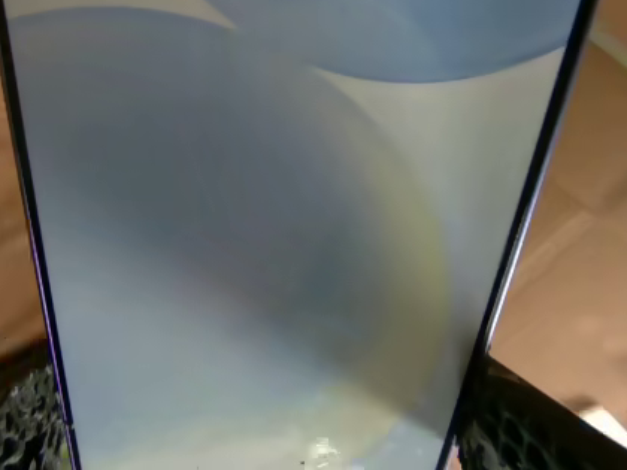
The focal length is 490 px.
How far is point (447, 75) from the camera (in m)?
0.07
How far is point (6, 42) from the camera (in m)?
0.06
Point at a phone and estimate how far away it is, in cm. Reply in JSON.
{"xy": [287, 90], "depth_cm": 6.7}
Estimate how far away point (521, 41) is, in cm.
6.2
